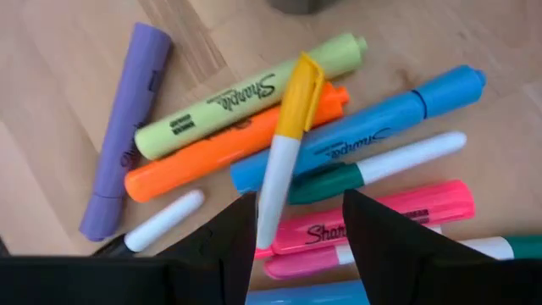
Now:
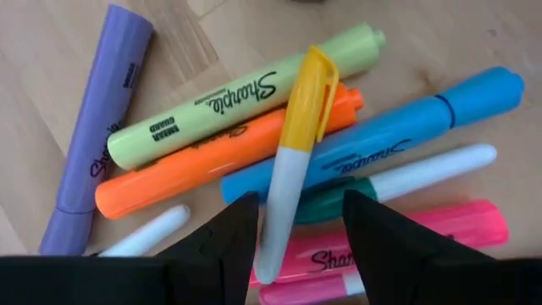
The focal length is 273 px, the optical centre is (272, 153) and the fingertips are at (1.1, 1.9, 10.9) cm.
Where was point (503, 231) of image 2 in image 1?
[471, 206]
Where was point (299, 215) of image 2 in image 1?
[294, 196]
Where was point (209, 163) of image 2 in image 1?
[220, 152]
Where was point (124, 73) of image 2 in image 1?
[148, 79]
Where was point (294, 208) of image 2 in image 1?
[289, 191]
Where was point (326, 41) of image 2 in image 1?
[317, 46]
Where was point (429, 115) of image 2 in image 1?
[405, 107]
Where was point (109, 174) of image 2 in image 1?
[137, 163]
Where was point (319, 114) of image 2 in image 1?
[306, 112]
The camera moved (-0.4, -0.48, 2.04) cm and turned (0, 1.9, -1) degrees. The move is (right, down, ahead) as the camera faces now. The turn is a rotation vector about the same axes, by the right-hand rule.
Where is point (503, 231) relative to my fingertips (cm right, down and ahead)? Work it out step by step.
Match in image 1: (471, 206)
Lens distortion: small
With the camera's turn undone = (471, 206) rotated by (0, -1.9, 1) degrees = (457, 208)
Parallax in x = 457 − 503 = -46 px
Pixels from centre = 457 − 272 = 185 px
Depth = (focal length × move right − pixels from centre × move ahead) ÷ parallax = (273 × (-0.4) − 185 × 2.04) ÷ (-46) = (-109.2 − 377.4) ÷ (-46) = -486.6 ÷ (-46) = 10.6 cm
Right of the camera = (x − centre x) × depth ÷ focal length = (503 − 272) × 10.6 ÷ 273 = 9.0 cm
Down from the camera = (y − centre y) × depth ÷ focal length = (231 − 153) × 10.6 ÷ 273 = 3.0 cm
From the fingertips = (right, down, depth) − fingertips = (9.0, 3.0, 10.6) − (1.1, 1.9, 10.9) = (7.9, 1.1, -0.3) cm
If I closed now, would that point be between the fingertips? no
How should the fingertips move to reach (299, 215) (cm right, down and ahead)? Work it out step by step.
Match in image 1: (294, 196)
Lens distortion: small
With the camera's turn undone = (294, 196) rotated by (0, -1.9, 1) degrees = (284, 196)
Parallax in y = 196 − 215 = -19 px
Pixels from centre = 196 − 153 = 43 px
Depth = (focal length × move down − pixels from centre × move ahead) ÷ parallax = (273 × (-0.48) − 43 × 2.04) ÷ (-19) = (-131.04 − 87.72) ÷ (-19) = -218.76 ÷ (-19) = 11.5 cm
Right of the camera = (x − centre x) × depth ÷ focal length = (299 − 272) × 11.5 ÷ 273 = 1.1 cm
Down from the camera = (y − centre y) × depth ÷ focal length = (215 − 153) × 11.5 ÷ 273 = 2.6 cm
From the fingertips = (right, down, depth) − fingertips = (1.1, 2.6, 11.5) − (1.1, 1.9, 10.9) = (0.0, 0.7, 0.6) cm
If I closed now, would that point be between the fingertips? yes
